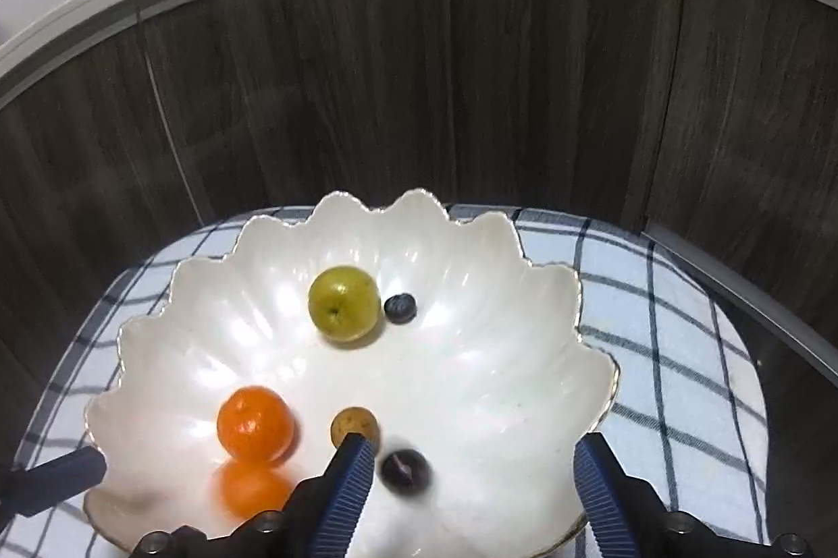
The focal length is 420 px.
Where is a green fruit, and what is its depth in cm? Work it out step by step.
Position in the image: (345, 299)
Opposite edges: (331, 268), (357, 339)
Size in pixels = √((357 − 331)² + (339 − 268)²) = 76 px
Physical size ≈ 4.7 cm
Depth = focal length × physical size ÷ size in pixels = 420 × 4.7 ÷ 76 = 26.0 cm
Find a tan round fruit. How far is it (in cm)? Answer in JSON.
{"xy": [356, 418], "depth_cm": 20.3}
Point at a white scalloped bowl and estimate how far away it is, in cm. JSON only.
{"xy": [487, 382], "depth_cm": 24.1}
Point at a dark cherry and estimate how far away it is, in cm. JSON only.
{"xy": [405, 470], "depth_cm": 18.2}
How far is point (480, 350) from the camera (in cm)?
25.5
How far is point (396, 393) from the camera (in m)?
0.244
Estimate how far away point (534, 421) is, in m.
0.209
